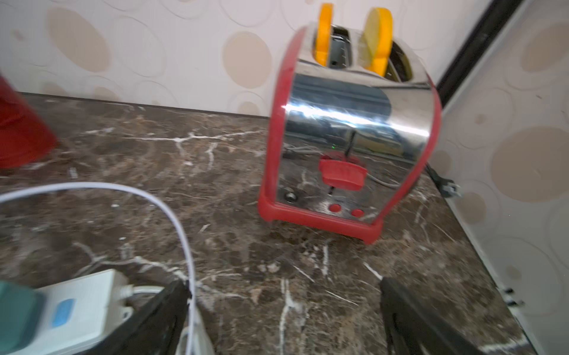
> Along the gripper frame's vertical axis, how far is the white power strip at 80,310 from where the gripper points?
down: 10.5 cm
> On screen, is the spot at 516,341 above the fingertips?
no
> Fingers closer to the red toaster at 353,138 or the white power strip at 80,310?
red toaster
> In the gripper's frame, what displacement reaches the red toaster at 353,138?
right: 6.4 cm, then up: 3.4 cm, then forward: 11.9 cm
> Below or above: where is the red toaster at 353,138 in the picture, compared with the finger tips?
above
